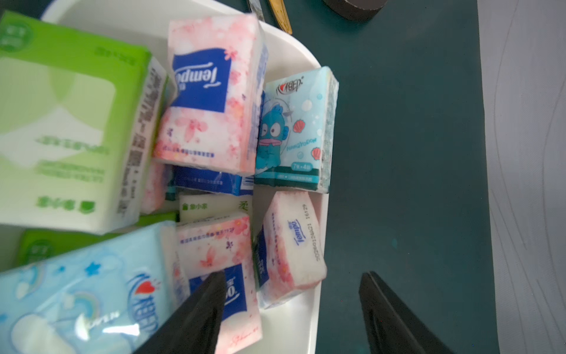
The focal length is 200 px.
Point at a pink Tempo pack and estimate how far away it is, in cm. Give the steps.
Pixel: (211, 101)
Endpoints: (203, 168), (220, 16)
Span in the image = √((220 - 203)² + (168 - 16)²) = 153 px
True span ≈ 7.5 cm
Depth = focal length · true span / span in the image = 200 · 7.5 / 153 = 9.8 cm
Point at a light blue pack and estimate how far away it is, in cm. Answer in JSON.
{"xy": [77, 291], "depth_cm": 7.7}
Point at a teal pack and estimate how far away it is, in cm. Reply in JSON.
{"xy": [294, 129], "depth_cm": 13.2}
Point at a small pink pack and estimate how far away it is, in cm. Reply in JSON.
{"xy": [290, 245], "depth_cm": 11.9}
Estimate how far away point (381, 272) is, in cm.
24.2
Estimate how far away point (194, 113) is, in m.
0.099
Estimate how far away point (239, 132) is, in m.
0.100
